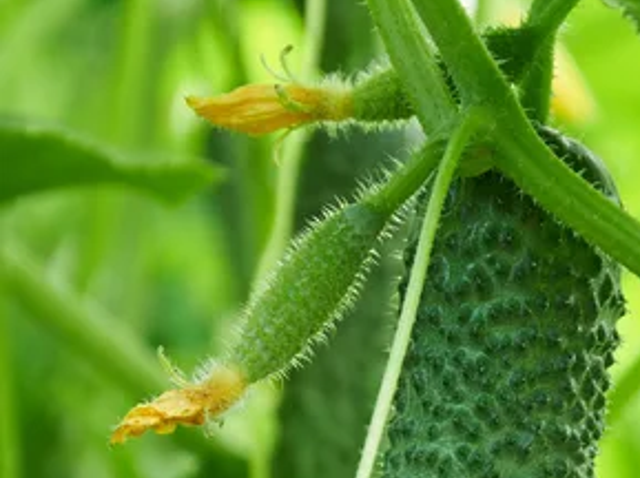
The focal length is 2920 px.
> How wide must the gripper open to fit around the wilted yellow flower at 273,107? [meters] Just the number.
0.007
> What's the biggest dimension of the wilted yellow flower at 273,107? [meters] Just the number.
0.024
